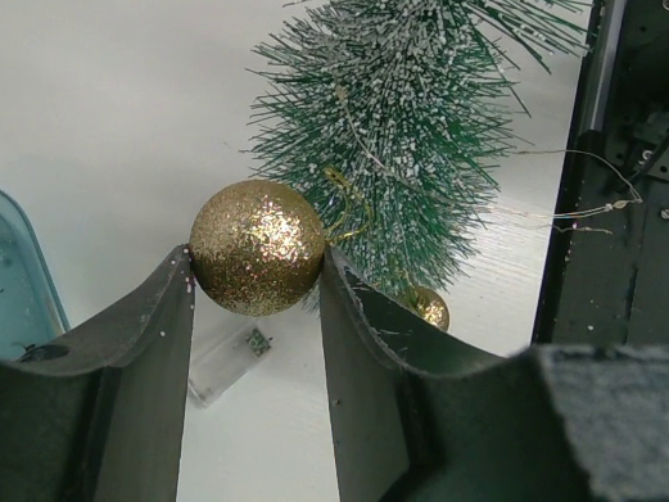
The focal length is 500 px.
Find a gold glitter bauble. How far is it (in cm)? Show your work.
Pixel: (257, 235)
Edges: (242, 314), (269, 182)
Apparent span = sqrt((269 - 242)^2 + (314 - 182)^2) = 135 px
Actual span ≈ 3.7 cm
Distance = focal length * actual span / apparent span = 500 * 3.7 / 135 = 13.7 cm
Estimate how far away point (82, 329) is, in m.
0.087
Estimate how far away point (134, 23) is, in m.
0.519
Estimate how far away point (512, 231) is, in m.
0.459
